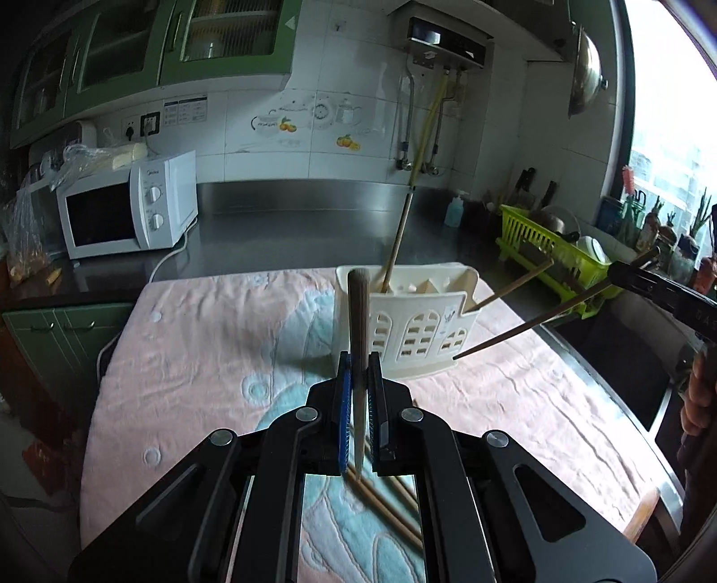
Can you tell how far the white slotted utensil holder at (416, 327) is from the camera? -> Around 12.6in
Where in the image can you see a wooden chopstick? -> (358, 309)
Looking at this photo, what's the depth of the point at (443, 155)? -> Around 43.2in
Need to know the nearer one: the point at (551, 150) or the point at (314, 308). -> The point at (314, 308)
